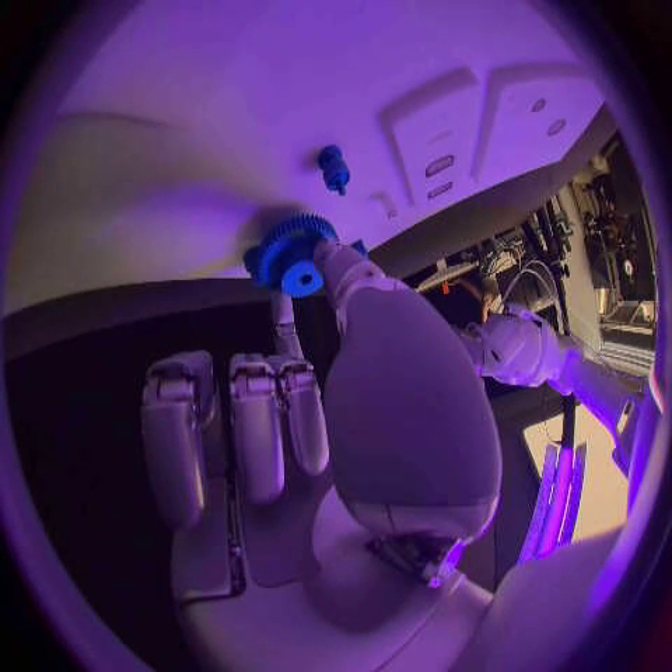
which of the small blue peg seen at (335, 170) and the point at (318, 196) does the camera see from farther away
The point at (318, 196), I'd say.
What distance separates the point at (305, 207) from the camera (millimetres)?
Approximately 124 millimetres.
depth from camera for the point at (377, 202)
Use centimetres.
14.6 centimetres.
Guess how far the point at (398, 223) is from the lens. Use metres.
It's 0.199 metres away.
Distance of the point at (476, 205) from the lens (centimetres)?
Approximately 20.0 centimetres.
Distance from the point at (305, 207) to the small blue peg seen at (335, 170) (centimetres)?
Looks like 4.6 centimetres.
